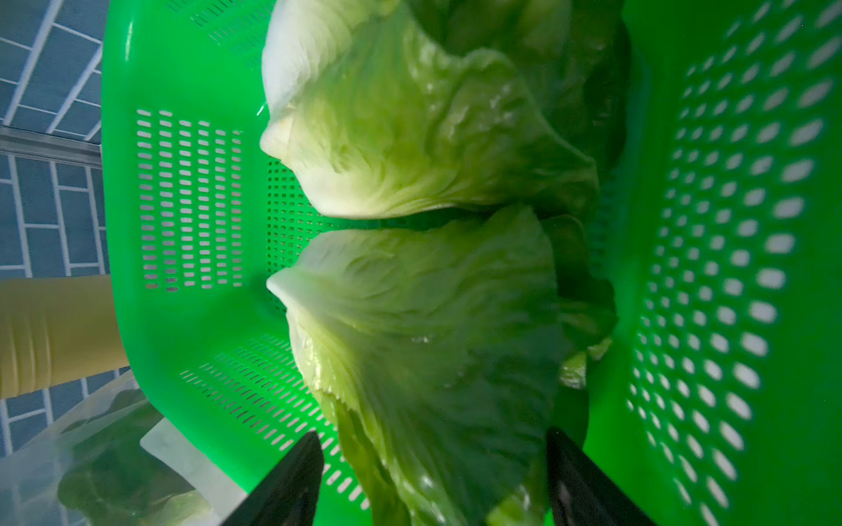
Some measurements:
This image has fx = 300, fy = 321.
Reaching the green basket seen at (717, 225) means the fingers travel 93 mm to the right, 58 mm up and 29 mm forward.
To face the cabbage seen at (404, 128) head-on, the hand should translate 7 mm to the left and 84 mm up.
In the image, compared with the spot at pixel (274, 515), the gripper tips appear higher.
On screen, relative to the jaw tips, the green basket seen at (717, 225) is higher.
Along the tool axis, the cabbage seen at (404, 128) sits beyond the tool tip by 37 mm.
